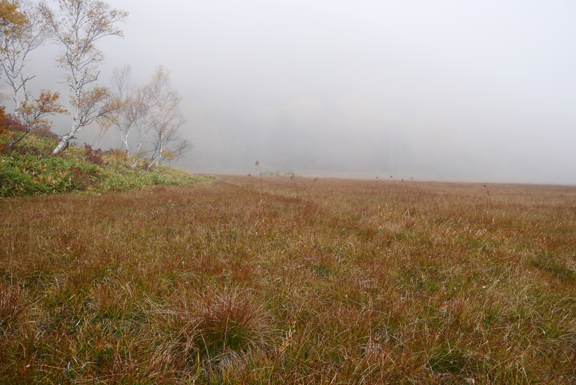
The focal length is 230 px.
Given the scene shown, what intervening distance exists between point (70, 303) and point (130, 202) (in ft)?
21.9

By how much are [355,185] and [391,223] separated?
1627 cm

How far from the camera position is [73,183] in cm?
1067

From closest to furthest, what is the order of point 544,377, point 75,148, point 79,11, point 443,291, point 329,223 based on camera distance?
point 544,377, point 443,291, point 329,223, point 79,11, point 75,148

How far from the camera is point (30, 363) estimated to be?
136 centimetres

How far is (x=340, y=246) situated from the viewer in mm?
4012

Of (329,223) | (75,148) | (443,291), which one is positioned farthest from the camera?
(75,148)

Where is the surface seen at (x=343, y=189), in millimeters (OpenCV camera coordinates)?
(3964, -221, 16438)

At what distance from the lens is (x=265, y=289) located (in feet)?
8.37

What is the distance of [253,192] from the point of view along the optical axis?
1097 cm

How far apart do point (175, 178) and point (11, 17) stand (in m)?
12.6

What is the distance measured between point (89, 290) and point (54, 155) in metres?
17.7

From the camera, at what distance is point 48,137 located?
21.4 metres

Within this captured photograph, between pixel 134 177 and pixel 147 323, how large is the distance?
16.9m

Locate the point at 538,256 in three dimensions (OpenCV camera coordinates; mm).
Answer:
(4640, 1182, 4254)

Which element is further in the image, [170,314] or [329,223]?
[329,223]

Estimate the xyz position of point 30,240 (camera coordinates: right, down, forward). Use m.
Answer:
(-4.10, 0.76, 3.66)

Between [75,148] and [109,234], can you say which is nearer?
[109,234]

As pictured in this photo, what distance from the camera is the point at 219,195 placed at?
1057 centimetres

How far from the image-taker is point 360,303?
7.80 feet

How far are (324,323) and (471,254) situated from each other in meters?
3.65

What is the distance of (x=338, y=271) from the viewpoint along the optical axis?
315cm

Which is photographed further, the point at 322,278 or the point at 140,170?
the point at 140,170
